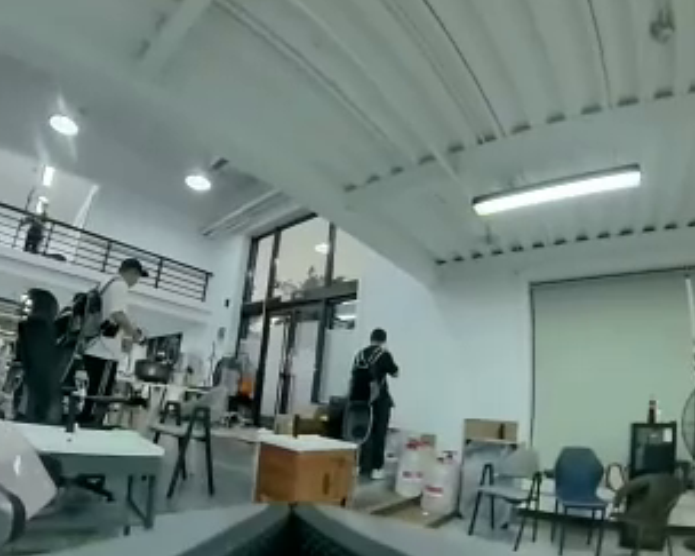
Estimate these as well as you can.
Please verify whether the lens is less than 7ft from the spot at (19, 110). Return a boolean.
false
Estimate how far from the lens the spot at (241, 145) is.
approximately 7.2ft
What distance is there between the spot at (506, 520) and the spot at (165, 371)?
approximately 11.2ft
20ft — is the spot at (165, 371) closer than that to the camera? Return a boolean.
true
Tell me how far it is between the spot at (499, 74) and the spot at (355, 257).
approximately 13.9ft
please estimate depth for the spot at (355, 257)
approximately 19.4ft
